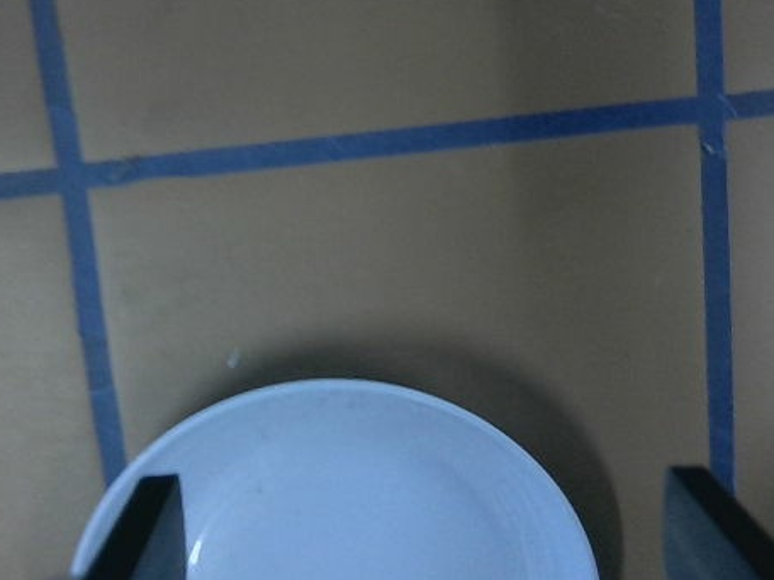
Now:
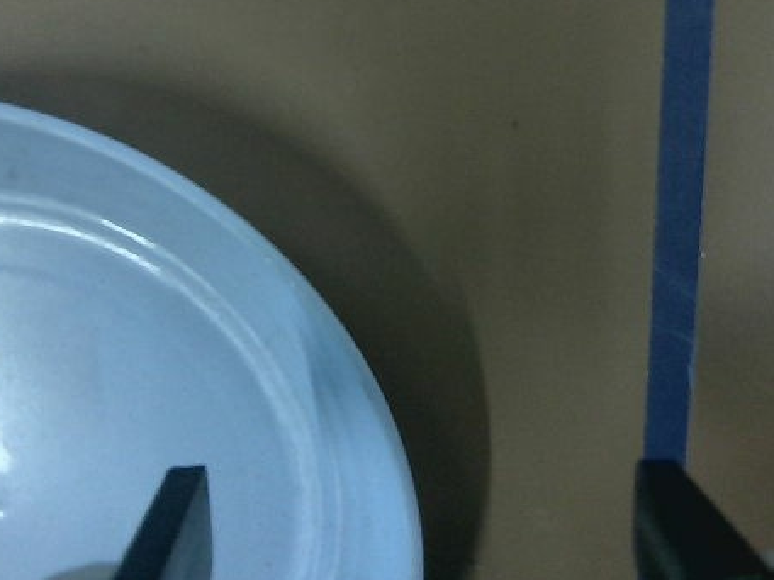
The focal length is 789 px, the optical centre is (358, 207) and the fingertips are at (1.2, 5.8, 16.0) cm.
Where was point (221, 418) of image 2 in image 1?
[470, 531]
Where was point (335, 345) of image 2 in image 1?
[544, 488]
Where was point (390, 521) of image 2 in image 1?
[577, 576]
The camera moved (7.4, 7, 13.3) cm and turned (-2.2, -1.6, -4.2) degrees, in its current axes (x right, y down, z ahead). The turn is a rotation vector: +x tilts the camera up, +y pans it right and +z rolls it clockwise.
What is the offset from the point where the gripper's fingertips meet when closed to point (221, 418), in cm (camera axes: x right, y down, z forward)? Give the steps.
Same point in image 1: (470, 531)
Lens distortion: small
Without the rotation = (470, 531) rotated by (2.2, 1.6, 4.2) degrees = (468, 505)
Disparity in x = 468 - 221 = 247 px
Pixels from centre = 468 - 358 = 110 px
Depth = (focal length * move right - pixels from centre * move ahead) / disparity = (789 * 7.4 - 110 * 13.3) / 247 = (5838.6 - 1463) / 247 = 4375.6 / 247 = 17.7 cm
Right of the camera = (x - centre x) * depth / focal length = (221 - 358) * 17.7 / 789 = -3.1 cm
Down from the camera = (y - centre y) * depth / focal length = (418 - 207) * 17.7 / 789 = 4.7 cm
Offset = (right, down, depth) - fingertips = (-3.1, 4.7, 17.7) - (1.2, 5.8, 16.0) = (-4.3, -1.1, 1.7) cm
Is that point where the fingertips would close? no
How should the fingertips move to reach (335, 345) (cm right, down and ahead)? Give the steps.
Same point in image 1: (544, 488)
Lens distortion: small
Without the rotation = (544, 488) rotated by (2.2, 1.6, 4.2) degrees = (545, 470)
Disparity in x = 545 - 335 = 210 px
Pixels from centre = 545 - 358 = 187 px
Depth = (focal length * move right - pixels from centre * move ahead) / disparity = (789 * 7.4 - 187 * 13.3) / 210 = (5838.6 - 2487.1) / 210 = 3351.5 / 210 = 16.0 cm
Right of the camera = (x - centre x) * depth / focal length = (335 - 358) * 16.0 / 789 = -0.5 cm
Down from the camera = (y - centre y) * depth / focal length = (345 - 207) * 16.0 / 789 = 2.8 cm
Offset = (right, down, depth) - fingertips = (-0.5, 2.8, 16.0) - (1.2, 5.8, 16.0) = (-1.7, -3.0, 0.0) cm
Is that point where the fingertips would close? no
